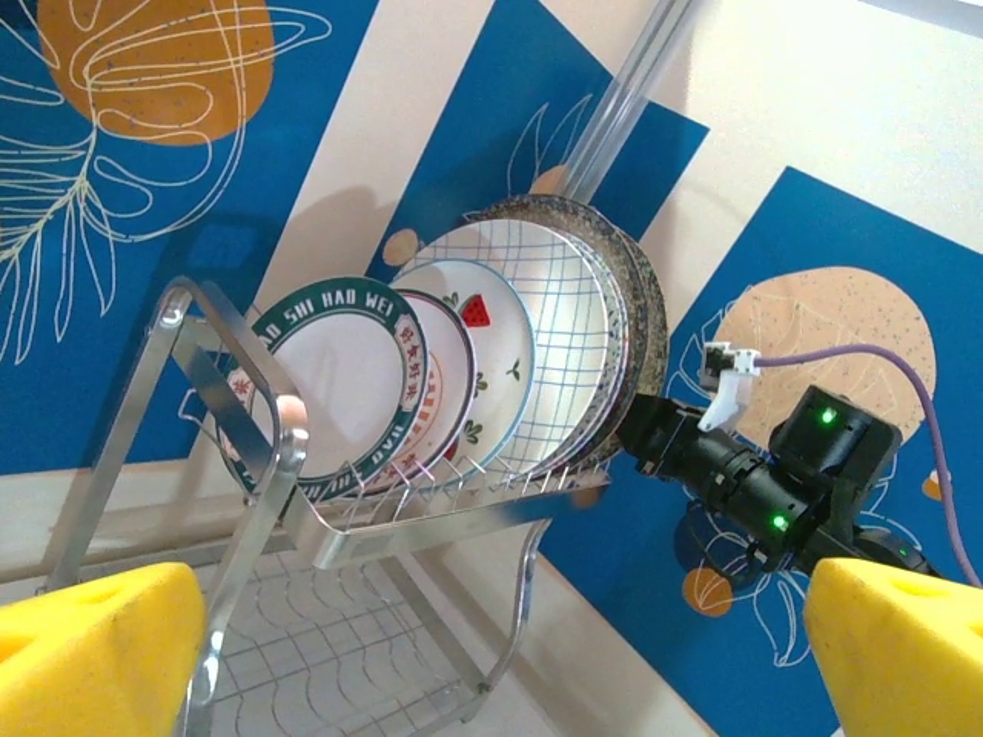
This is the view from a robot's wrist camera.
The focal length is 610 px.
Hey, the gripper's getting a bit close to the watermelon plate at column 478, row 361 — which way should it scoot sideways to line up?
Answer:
left
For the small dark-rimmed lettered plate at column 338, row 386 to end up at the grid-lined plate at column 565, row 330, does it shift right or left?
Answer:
right
